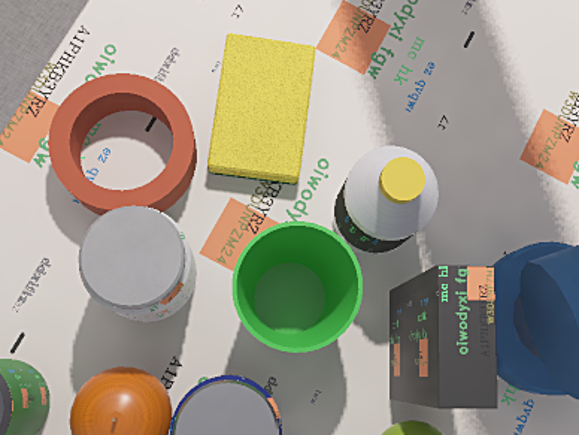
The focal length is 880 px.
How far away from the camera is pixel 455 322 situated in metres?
0.53

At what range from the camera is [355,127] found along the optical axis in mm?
737

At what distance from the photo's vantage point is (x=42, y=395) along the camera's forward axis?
25.95 inches

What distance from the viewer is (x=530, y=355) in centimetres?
67.7

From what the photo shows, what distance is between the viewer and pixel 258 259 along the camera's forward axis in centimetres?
65.5

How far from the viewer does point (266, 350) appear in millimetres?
702

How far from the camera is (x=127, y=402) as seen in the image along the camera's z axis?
2.059ft

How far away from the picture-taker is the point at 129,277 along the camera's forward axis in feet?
1.95

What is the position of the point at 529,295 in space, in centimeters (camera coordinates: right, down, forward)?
(16.1, 5.2, 58.2)

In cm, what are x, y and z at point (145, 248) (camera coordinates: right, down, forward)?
(-9.5, 2.1, 59.8)

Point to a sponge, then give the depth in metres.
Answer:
(261, 109), 0.707 metres

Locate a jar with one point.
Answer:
[226,432]

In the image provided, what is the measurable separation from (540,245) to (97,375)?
0.35 meters
